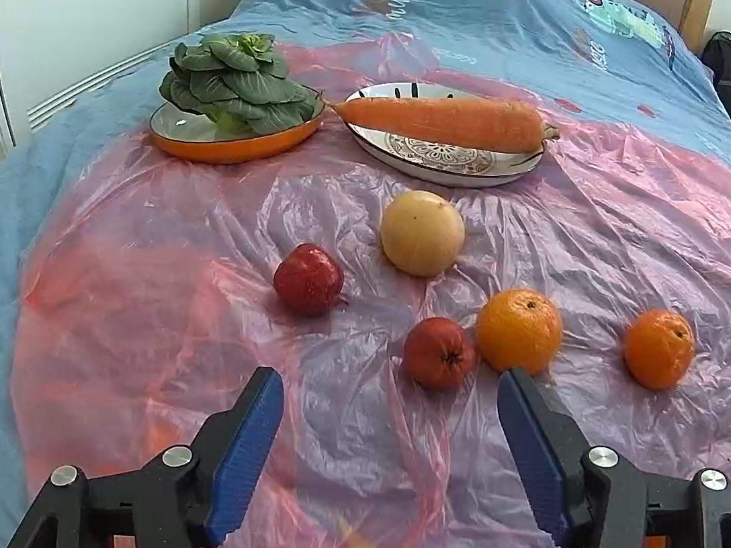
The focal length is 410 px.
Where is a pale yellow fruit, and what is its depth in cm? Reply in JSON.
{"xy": [423, 234], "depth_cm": 23.3}
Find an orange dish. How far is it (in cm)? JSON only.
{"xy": [234, 150], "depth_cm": 30.6}
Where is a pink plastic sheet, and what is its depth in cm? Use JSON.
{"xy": [621, 217], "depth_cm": 29.7}
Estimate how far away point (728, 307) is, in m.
0.229
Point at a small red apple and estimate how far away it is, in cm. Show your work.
Location: (438, 352)
Edge pixels: (416, 383), (461, 325)
Size in the image = √((461 − 416)² + (383 − 325)²) = 73 px
Actual size ≈ 3.3 cm
Distance from the camera = focal length × actual size ÷ size in the image = 410 × 3.3 ÷ 73 = 18.5 cm
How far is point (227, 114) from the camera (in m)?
0.341
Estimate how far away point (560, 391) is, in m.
0.189
